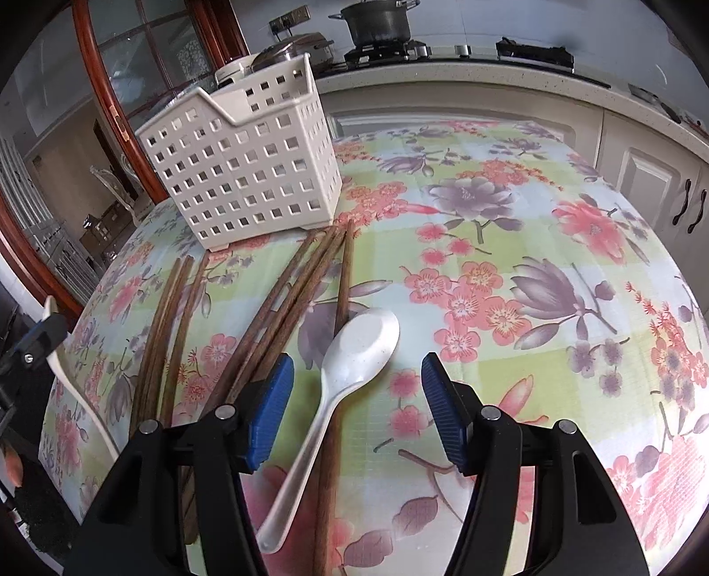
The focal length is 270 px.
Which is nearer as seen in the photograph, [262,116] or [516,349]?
[516,349]

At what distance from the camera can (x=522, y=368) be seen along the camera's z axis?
12.0cm

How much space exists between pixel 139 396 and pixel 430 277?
0.24 metres

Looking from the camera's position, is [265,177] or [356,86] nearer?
[265,177]

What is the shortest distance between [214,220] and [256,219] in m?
0.04

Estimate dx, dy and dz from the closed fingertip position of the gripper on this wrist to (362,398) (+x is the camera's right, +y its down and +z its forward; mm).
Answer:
(2, 17, 4)

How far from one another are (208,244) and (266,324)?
0.419ft

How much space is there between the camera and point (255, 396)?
0.09 metres

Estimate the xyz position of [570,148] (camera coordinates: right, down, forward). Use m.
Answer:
(0.307, -0.207, 0.259)

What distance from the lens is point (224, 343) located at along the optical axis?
0.582 feet

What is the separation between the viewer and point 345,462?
4.45 inches

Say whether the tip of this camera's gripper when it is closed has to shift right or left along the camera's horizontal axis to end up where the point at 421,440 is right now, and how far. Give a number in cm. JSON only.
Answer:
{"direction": "right", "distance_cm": 2.9}

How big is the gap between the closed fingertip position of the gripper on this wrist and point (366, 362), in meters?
0.005

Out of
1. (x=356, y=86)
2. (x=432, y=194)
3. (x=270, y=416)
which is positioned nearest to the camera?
(x=270, y=416)

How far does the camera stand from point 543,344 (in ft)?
0.41

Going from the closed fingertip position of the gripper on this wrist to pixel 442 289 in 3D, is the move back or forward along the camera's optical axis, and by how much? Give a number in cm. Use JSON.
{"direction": "forward", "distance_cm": 3.5}

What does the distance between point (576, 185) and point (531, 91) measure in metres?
0.32

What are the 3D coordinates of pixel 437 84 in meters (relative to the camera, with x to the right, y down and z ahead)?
(0.170, -0.437, 0.431)

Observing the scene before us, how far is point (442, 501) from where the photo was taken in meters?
0.09

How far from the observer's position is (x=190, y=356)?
0.18 meters

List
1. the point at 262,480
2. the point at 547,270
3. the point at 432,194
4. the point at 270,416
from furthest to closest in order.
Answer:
the point at 432,194 → the point at 547,270 → the point at 262,480 → the point at 270,416

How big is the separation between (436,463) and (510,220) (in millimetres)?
183

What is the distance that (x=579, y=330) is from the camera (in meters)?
0.12

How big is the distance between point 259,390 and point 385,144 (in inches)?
14.04

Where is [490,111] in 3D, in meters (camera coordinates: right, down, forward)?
(0.281, -0.380, 0.430)

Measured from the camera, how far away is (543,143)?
27.5cm

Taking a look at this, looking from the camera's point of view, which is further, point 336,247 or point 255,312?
point 336,247
